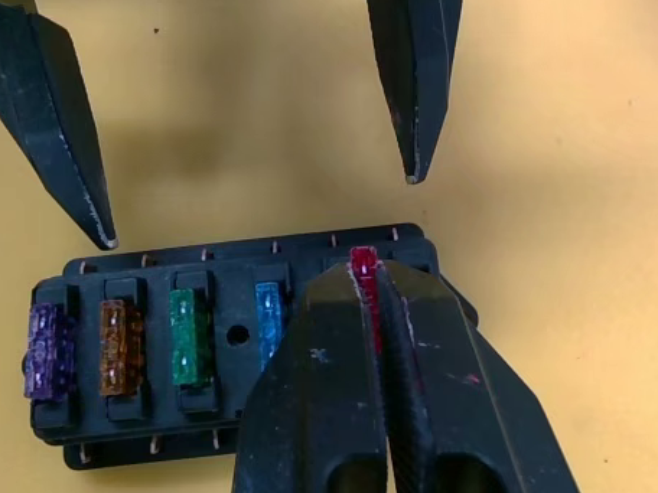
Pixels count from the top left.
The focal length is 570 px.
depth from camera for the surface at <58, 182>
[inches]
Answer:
I'd estimate 4.8 in.
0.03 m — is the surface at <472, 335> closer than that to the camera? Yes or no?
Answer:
no
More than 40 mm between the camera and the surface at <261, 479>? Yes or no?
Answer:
yes
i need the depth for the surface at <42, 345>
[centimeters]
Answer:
About 12.0 cm from the camera.
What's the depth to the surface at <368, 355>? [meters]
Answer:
Depth: 0.070 m.
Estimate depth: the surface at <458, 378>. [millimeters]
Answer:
Its depth is about 67 mm.
